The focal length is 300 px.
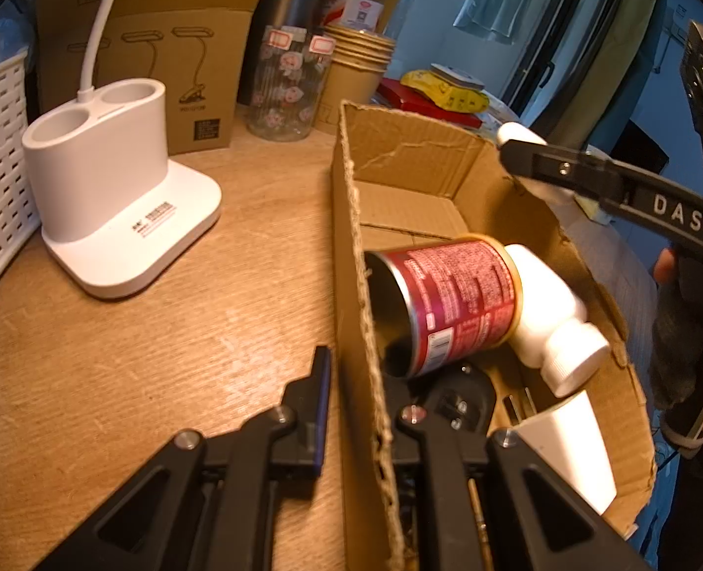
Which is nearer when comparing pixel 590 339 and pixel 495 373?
pixel 590 339

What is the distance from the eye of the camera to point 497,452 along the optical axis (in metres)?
0.062

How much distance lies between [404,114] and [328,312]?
15.1 centimetres

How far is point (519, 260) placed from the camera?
0.449ft

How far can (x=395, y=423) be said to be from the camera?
0.079 m

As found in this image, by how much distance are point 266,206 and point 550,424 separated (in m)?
0.197

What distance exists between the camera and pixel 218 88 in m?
0.175

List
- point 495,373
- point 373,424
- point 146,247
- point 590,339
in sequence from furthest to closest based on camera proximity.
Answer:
point 495,373, point 146,247, point 590,339, point 373,424

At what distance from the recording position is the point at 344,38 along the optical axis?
20.2 cm

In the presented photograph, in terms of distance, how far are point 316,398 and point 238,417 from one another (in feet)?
0.142

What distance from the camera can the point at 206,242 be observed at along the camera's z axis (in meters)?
0.155

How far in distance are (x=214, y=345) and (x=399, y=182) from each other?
0.188 m

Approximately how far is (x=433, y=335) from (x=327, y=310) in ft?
0.222

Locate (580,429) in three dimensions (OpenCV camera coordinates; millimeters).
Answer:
(93, 58, 85)

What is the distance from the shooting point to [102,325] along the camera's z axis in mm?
106

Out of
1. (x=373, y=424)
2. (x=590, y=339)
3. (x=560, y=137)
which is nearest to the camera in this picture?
(x=373, y=424)

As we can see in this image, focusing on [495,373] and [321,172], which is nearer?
[495,373]

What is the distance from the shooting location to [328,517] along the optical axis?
9.2cm

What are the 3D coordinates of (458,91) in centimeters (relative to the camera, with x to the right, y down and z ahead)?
(15.7, -27.8, 35.0)

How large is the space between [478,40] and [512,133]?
2.104 metres

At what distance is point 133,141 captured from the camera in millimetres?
115

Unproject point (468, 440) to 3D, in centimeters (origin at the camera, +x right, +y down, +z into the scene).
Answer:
(3.3, 4.3, 7.2)
